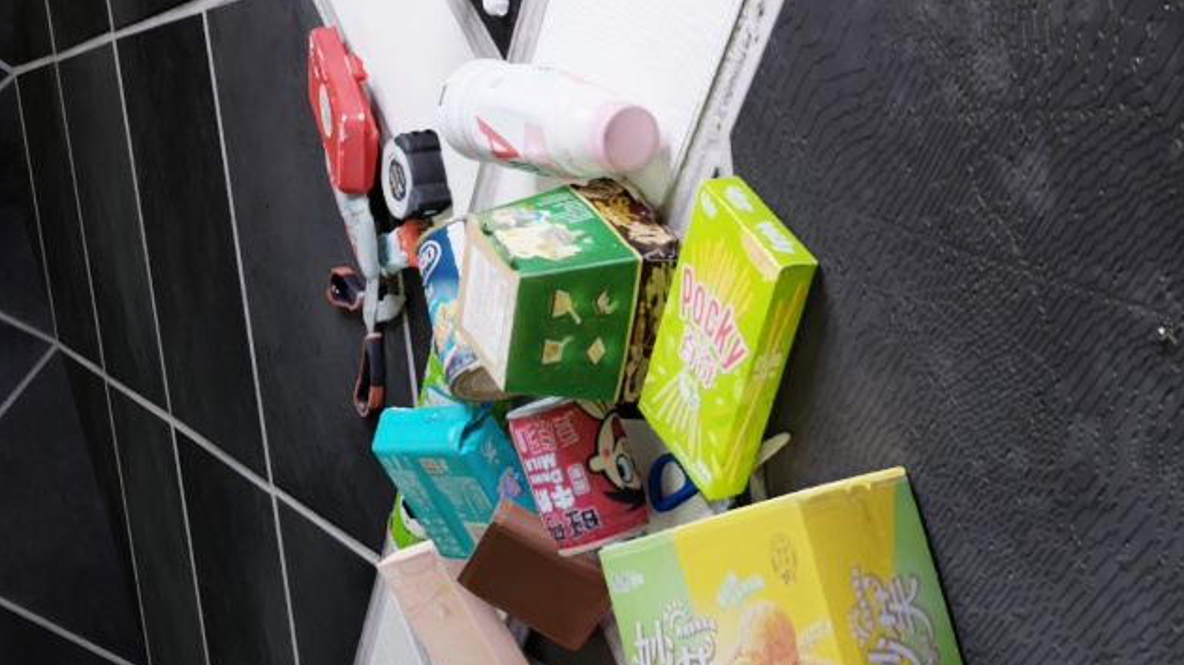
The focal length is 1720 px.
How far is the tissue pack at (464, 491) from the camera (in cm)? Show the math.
Edges: (392, 406), (469, 558)
Physical span across the line of sight ≈ 12.0 cm
Span in pixels = sqrt((469 - 392)^2 + (558 - 406)^2) = 170 px
Depth = focal length * physical span / span in pixels = 1720 * 12.0 / 170 = 121.4 cm
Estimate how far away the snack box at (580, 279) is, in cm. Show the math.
Edges: (458, 287), (669, 287)
Physical span across the line of sight ≈ 12.4 cm
Span in pixels = 669 - 458 = 211 px
Depth = focal length * physical span / span in pixels = 1720 * 12.4 / 211 = 101.1 cm
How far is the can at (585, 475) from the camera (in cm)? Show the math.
Edges: (546, 398), (600, 546)
Physical span across the line of sight ≈ 9.8 cm
Span in pixels = sqrt((600 - 546)^2 + (546 - 398)^2) = 158 px
Depth = focal length * physical span / span in pixels = 1720 * 9.8 / 158 = 106.7 cm
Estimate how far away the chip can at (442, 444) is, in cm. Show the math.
Edges: (440, 364), (442, 552)
Physical span across the line of sight ≈ 14.1 cm
Span in pixels = sqrt((442 - 440)^2 + (552 - 364)^2) = 188 px
Depth = focal length * physical span / span in pixels = 1720 * 14.1 / 188 = 129.0 cm
